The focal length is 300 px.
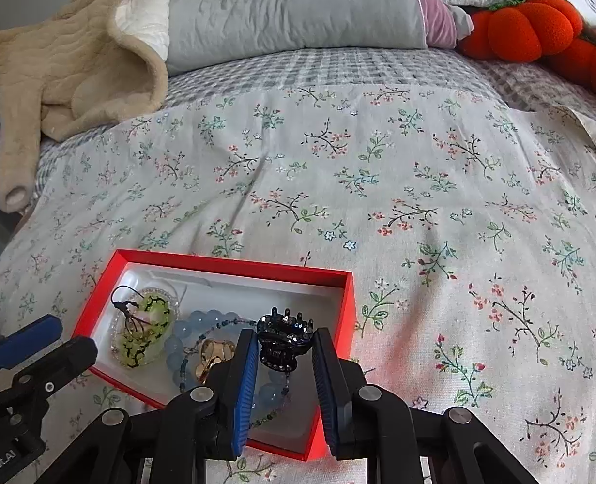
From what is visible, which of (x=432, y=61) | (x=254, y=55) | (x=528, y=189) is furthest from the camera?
(x=254, y=55)

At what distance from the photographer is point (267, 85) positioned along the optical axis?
396 mm

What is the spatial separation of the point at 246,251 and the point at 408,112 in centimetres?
24.9

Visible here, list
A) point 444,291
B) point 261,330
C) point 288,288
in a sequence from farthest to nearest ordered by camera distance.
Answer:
point 444,291, point 288,288, point 261,330

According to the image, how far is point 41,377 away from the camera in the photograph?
0.09m

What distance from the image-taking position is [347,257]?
218 mm

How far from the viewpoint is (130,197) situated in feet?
1.19

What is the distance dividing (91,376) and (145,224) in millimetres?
178

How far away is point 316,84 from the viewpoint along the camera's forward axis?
37.1cm

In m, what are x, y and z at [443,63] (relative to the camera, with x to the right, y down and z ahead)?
(0.271, -0.335, 0.434)

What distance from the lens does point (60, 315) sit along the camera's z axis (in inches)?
9.44

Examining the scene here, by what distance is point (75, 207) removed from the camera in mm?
382

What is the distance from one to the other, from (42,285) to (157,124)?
0.950 ft

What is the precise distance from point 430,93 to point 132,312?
39.5 cm

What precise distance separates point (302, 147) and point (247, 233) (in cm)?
14.5

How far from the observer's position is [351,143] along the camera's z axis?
1.067 ft

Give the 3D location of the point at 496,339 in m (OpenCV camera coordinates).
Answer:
(0.132, 0.061, 0.157)

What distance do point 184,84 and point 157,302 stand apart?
1.726 feet

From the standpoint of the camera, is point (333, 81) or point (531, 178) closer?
point (531, 178)

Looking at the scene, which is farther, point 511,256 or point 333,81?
point 333,81

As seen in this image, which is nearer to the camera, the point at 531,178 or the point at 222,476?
the point at 222,476

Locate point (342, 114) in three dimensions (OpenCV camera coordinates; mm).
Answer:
(53, -152, 332)

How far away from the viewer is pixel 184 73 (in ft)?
2.08
